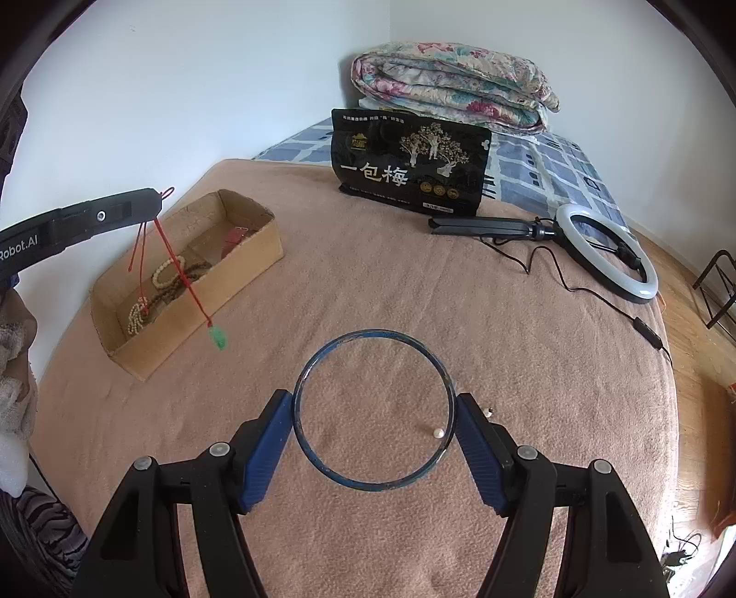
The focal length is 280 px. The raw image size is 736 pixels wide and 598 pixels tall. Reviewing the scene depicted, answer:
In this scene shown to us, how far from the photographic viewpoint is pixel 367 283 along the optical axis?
0.328 m

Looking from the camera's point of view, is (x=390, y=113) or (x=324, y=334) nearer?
(x=324, y=334)

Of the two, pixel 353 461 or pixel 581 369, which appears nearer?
pixel 353 461

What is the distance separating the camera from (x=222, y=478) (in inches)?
2.45

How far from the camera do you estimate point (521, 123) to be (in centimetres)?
71.4

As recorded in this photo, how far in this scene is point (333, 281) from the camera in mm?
331

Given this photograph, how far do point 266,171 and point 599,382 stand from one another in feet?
2.203

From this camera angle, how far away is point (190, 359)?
0.269m

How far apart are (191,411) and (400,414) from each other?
20.9 cm

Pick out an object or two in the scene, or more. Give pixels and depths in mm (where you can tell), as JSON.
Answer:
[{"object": "cord", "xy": [184, 281]}, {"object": "dark blue bangle", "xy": [304, 377]}, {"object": "pink blanket", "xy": [414, 299], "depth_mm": 314}, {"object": "loose pearl", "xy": [437, 433]}, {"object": "cardboard box", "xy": [262, 251], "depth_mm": 320}]

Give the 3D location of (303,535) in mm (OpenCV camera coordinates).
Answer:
(-54, 175, 176)

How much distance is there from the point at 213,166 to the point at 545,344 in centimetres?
73.5

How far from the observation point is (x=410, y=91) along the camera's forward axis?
760 millimetres

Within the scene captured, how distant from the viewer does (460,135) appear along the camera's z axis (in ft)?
0.979

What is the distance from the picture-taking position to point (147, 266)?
32.5cm

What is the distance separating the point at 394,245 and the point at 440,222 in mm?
73

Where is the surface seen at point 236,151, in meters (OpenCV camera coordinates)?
(-0.342, -0.431, 0.572)

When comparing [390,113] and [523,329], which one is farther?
[390,113]
